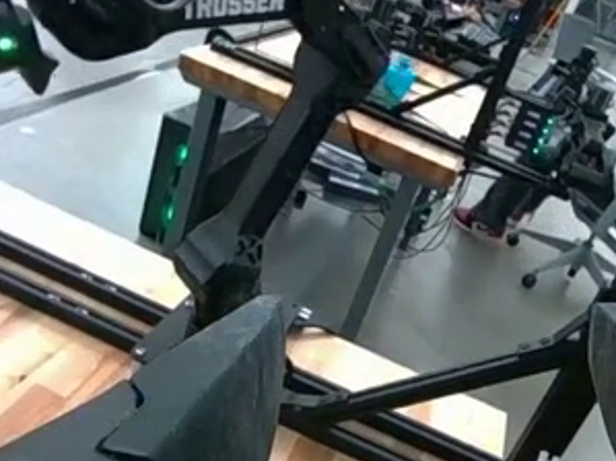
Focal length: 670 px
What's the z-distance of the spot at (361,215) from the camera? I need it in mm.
About 2995 millimetres.
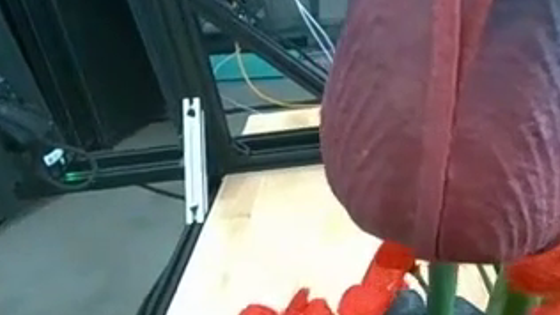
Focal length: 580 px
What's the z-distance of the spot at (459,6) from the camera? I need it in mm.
About 73 millimetres.
